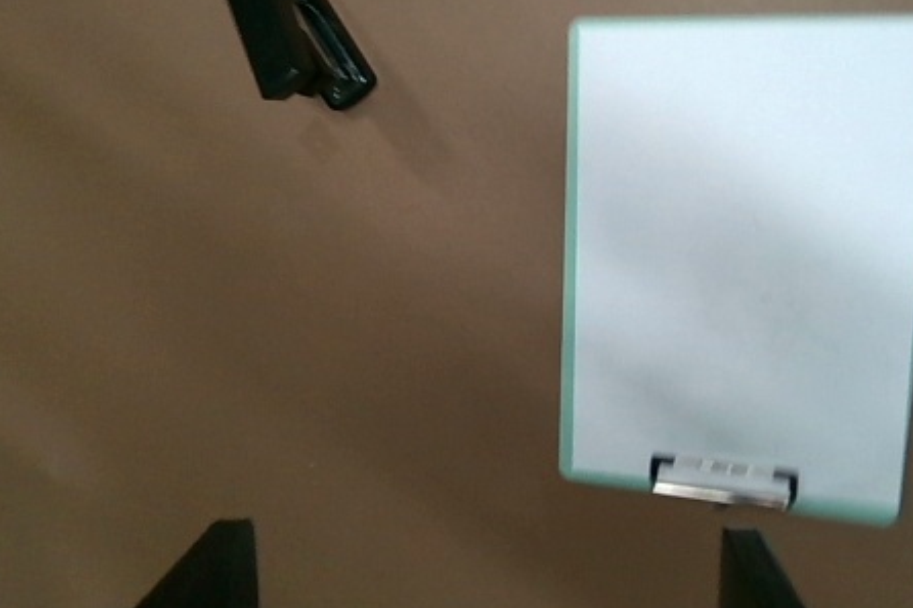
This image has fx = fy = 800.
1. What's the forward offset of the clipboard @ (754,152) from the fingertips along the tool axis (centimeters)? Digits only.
33.2
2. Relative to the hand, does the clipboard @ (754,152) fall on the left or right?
right
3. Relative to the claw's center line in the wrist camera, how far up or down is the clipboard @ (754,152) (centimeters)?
up by 8.6
